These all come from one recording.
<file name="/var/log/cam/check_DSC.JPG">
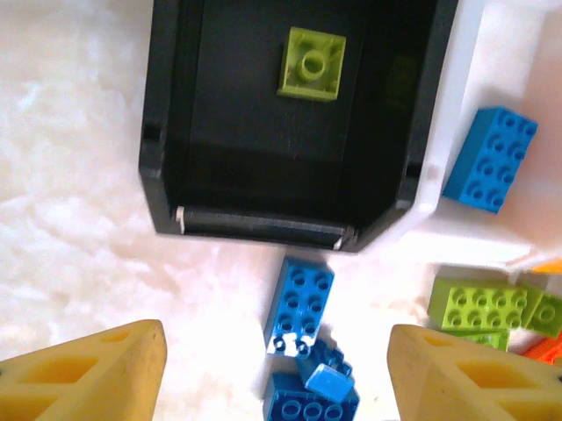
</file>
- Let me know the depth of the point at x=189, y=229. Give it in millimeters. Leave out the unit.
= 189
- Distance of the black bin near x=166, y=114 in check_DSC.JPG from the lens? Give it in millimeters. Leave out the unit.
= 136
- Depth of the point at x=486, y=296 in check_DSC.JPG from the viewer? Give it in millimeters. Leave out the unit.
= 243
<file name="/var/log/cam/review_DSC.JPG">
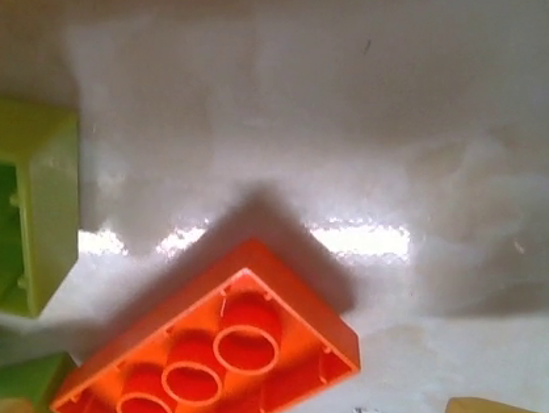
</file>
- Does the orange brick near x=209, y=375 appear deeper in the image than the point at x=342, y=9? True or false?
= true
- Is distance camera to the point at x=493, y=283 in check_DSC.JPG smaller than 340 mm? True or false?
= true
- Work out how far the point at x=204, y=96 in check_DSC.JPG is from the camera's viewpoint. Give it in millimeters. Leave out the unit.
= 207
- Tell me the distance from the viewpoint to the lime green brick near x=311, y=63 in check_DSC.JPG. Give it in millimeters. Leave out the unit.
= 195
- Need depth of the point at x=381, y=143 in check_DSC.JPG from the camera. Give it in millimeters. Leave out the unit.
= 177
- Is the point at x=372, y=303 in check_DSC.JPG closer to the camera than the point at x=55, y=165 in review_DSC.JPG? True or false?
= false
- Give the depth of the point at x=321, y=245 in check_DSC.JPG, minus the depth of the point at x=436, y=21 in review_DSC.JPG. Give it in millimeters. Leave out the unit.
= 121
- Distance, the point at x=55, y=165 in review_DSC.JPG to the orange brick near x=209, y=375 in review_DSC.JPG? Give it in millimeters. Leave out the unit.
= 55
